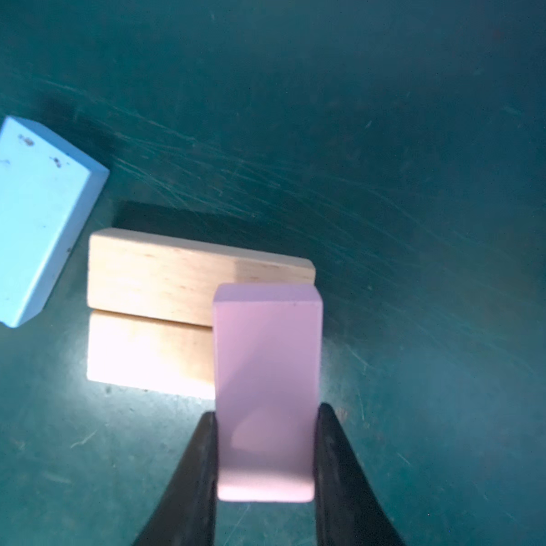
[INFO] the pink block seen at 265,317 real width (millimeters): 28
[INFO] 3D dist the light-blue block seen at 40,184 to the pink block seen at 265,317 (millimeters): 81
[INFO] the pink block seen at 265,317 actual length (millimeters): 60
